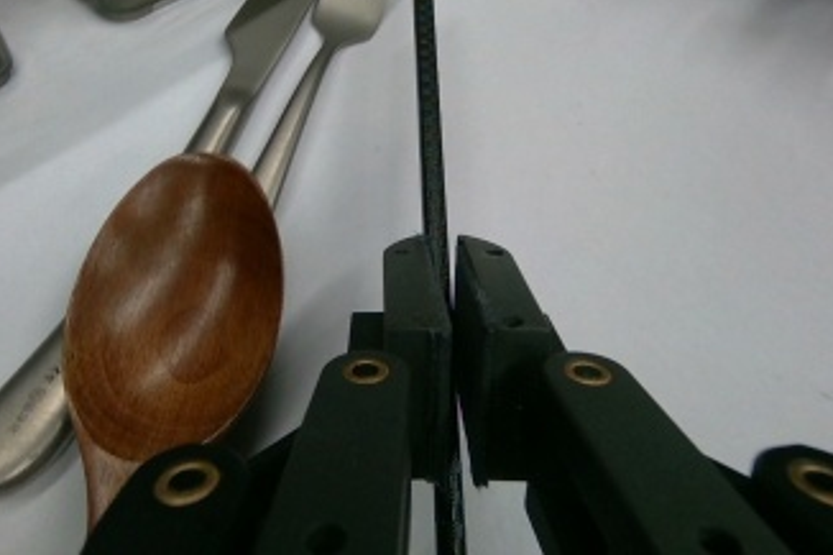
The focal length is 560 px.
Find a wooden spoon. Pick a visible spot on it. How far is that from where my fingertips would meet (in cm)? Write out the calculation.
Where the fingertips would meet: pixel (440, 284), depth: about 11.4 cm
Wooden spoon: pixel (172, 318), depth: about 11.2 cm
Forward = object depth - fingertip depth = 11.2 - 11.4 = -0.2 cm
Right of the fingertips: about -5.5 cm
Down from the fingertips: about 0.7 cm
Straight-line distance = sqrt(forward^2 + right^2 + down^2) = sqrt((-0.2)^2 + (-5.5)^2 + 0.7^2) = 5.5 cm
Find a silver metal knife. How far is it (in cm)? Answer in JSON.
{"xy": [19, 433], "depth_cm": 10.7}
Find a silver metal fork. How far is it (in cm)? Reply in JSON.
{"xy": [351, 8], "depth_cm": 20.0}
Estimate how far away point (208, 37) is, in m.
0.18
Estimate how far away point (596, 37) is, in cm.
22.1
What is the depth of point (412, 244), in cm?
10.8
